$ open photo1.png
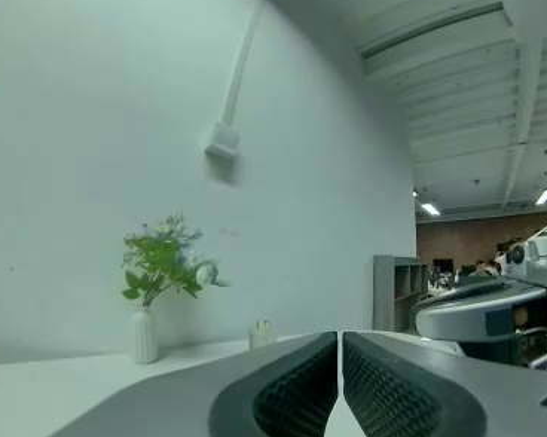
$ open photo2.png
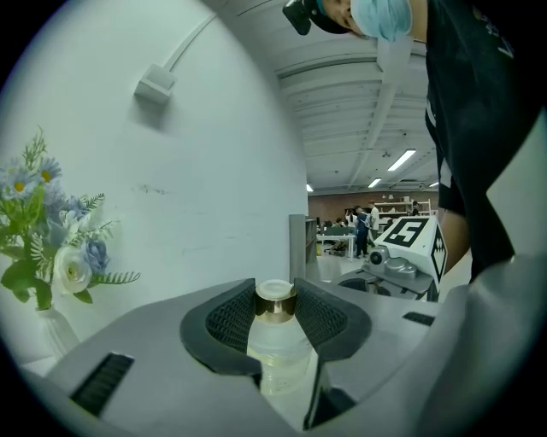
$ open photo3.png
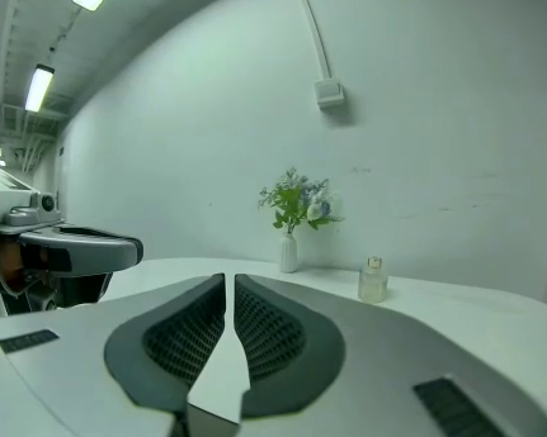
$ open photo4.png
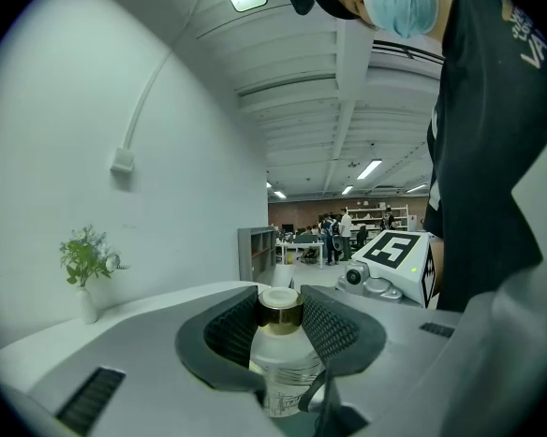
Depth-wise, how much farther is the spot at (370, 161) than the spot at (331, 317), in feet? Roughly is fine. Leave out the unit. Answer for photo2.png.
10
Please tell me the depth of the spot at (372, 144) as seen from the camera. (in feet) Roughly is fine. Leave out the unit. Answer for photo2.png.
7
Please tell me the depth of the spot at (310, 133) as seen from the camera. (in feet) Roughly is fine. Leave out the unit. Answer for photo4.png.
8
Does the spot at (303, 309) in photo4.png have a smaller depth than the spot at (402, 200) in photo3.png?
Yes
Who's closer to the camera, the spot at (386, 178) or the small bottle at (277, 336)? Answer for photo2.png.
small bottle at (277, 336)
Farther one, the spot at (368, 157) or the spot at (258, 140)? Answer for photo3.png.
spot at (258, 140)
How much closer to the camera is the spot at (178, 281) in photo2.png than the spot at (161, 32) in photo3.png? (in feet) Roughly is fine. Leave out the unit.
2
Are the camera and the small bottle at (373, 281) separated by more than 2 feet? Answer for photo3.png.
No
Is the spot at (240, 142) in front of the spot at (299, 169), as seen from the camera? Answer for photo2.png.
Yes
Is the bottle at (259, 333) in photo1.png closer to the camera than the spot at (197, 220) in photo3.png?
Yes
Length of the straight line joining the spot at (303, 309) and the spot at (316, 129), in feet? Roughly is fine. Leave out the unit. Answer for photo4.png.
9
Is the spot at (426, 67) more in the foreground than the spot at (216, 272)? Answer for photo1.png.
No
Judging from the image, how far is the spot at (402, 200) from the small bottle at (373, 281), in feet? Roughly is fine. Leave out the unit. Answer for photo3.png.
1
